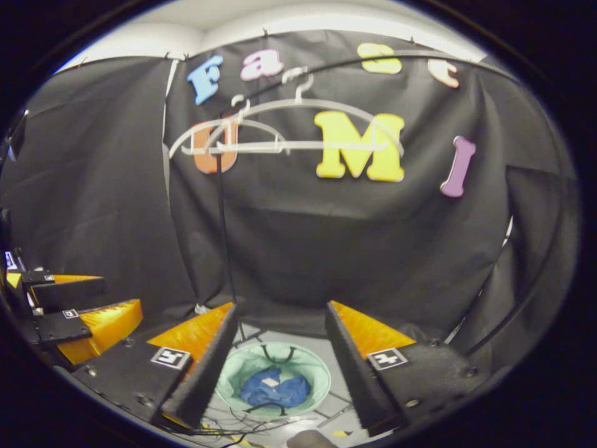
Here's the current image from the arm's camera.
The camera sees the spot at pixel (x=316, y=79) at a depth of 65.6 cm.
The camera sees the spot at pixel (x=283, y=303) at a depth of 106.2 cm.
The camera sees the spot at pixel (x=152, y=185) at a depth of 80.8 cm.
